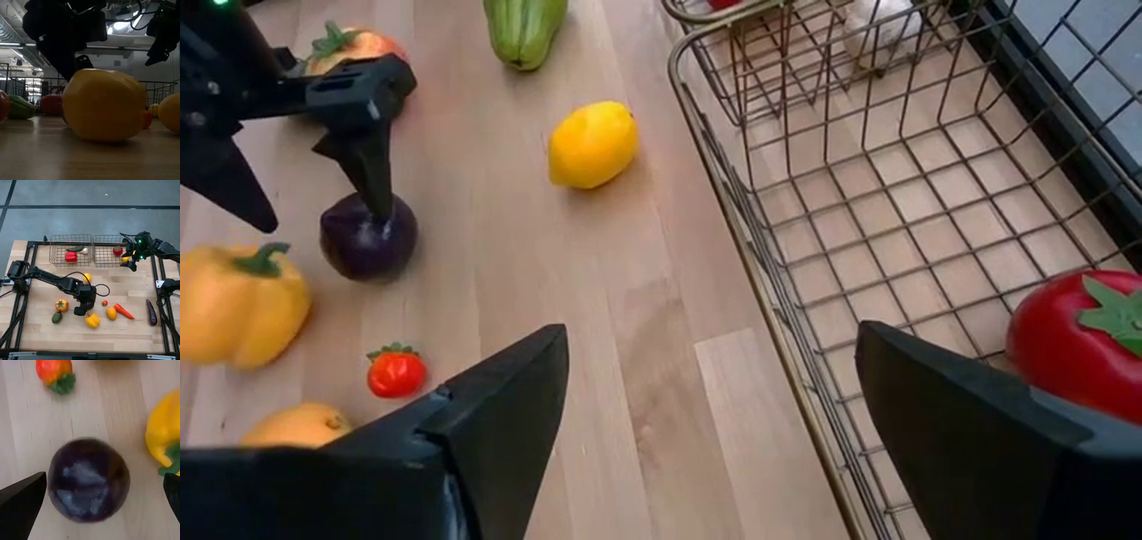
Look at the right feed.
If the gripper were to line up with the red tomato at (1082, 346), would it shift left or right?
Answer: Right
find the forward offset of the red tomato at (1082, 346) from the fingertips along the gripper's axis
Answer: Around 9.2 centimetres
